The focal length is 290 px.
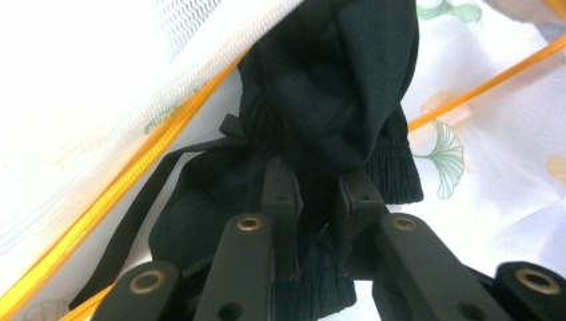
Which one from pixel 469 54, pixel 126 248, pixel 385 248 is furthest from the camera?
pixel 469 54

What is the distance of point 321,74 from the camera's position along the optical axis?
0.287ft

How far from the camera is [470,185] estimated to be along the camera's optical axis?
0.198 meters

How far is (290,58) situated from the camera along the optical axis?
89mm

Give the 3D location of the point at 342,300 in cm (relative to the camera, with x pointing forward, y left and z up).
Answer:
(11.5, -2.4, -5.5)

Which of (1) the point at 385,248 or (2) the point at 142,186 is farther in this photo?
(2) the point at 142,186

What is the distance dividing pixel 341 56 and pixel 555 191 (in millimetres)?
230

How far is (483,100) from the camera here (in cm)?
21.5

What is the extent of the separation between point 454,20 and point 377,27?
0.699ft

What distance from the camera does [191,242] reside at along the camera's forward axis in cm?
10.6

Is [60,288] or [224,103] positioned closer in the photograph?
[60,288]

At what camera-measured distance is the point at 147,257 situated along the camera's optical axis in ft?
0.369

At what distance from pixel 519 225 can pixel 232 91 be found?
0.714 feet

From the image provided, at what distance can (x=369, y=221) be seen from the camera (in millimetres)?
77

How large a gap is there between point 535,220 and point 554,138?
0.062 meters

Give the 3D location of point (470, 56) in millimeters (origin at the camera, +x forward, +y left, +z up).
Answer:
(235, -153, 85)

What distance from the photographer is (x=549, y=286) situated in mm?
57
